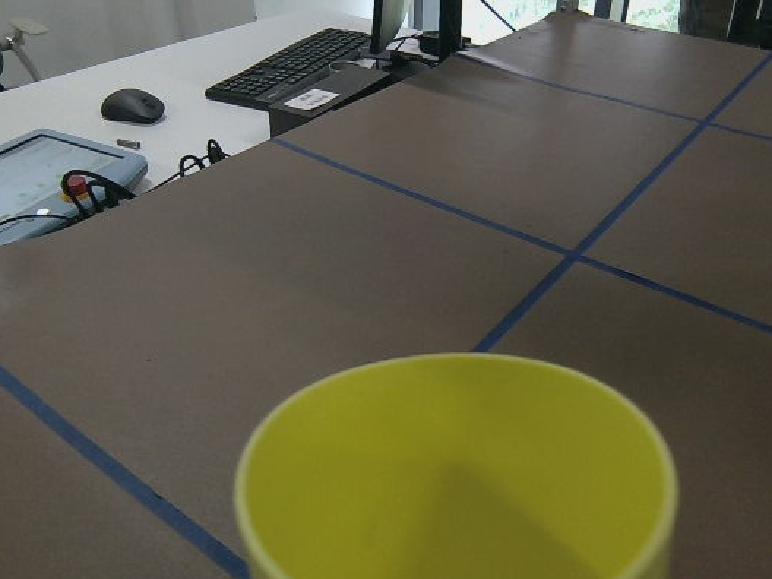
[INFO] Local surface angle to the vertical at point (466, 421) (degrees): 30°
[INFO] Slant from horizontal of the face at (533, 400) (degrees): 61°
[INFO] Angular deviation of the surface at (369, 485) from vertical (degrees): 34°
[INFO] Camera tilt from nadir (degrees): 53°
